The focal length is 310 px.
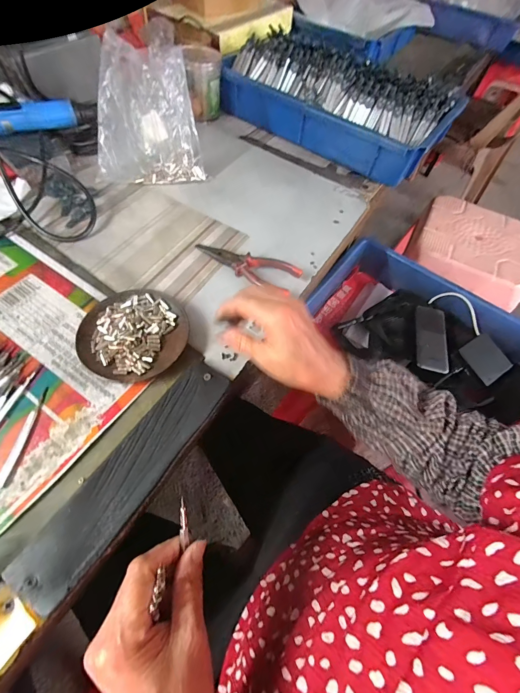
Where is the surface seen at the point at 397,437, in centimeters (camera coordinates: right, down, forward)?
(13.7, 9.1, 31.1)

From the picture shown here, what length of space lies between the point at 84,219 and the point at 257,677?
1.813 feet

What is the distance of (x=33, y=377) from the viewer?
1.050 ft

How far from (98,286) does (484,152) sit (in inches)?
65.69

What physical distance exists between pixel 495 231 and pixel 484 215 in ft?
0.23

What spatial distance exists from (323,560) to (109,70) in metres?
0.69

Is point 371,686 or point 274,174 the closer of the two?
point 371,686

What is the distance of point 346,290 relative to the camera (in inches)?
25.47

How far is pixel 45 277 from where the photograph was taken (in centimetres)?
38.4

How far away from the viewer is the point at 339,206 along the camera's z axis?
524 millimetres

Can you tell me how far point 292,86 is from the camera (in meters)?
0.57

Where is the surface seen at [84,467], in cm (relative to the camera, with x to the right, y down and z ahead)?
(-15.9, 11.0, 28.3)

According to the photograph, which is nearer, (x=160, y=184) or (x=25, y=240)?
(x=25, y=240)

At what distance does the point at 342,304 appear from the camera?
2.068 ft

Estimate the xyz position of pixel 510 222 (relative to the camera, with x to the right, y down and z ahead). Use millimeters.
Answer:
(693, -342, 862)

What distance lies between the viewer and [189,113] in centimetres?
46.6

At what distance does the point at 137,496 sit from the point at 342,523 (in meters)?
0.23

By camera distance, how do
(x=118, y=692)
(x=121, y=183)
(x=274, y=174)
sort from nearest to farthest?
(x=118, y=692)
(x=121, y=183)
(x=274, y=174)

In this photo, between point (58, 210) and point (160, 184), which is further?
point (160, 184)

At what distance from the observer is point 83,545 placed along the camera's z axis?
0.25 m

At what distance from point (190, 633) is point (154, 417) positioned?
0.545ft

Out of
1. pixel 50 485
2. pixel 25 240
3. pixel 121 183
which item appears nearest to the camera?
pixel 50 485

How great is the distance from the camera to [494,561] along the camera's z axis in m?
0.20
